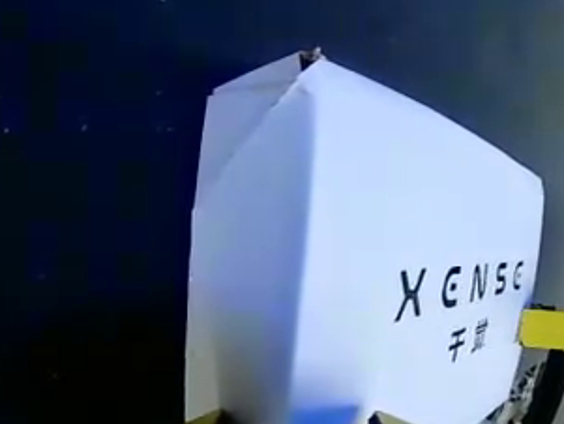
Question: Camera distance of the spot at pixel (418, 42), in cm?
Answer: Approx. 16.9 cm

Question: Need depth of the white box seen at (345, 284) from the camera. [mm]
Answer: Approx. 94 mm

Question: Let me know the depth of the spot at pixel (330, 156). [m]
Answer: Approx. 0.086 m

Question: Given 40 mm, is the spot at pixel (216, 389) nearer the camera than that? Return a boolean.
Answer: False

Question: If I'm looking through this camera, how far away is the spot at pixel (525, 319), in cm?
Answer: Approx. 20.7 cm

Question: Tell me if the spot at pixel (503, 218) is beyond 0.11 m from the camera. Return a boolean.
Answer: True

